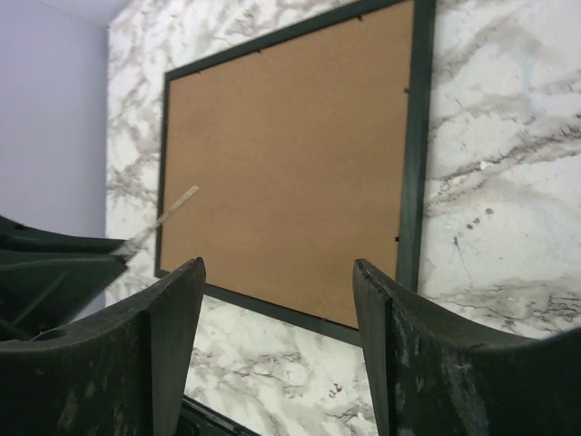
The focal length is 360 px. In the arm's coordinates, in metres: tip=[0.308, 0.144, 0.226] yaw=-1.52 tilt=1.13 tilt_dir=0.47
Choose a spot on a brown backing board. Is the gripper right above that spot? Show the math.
Brown backing board: pixel (287, 132)
Spot straight below the gripper: (446, 259)
Gap right in the image: about -0.163 m
Gap up in the image: about 0.146 m
Image right, in the arm's axes = (cos(yaw), sin(yaw)) = (cos(-1.52), sin(-1.52)) = (0.051, -0.999)
Image up, in the arm's axes = (-sin(yaw), cos(yaw)) = (0.999, 0.051)
Move = gap right * image right + gap up * image up = -0.163 * (0.051, -0.999) + 0.146 * (0.999, 0.051) = (0.138, 0.170) m
New position = tip + move = (0.308, 0.144) + (0.138, 0.170) = (0.446, 0.314) m
Distance to move = sqrt(0.138^2 + 0.170^2) = 0.219 m
Lined up (within 0.02 m)? 0.219 >= 0.02, so no
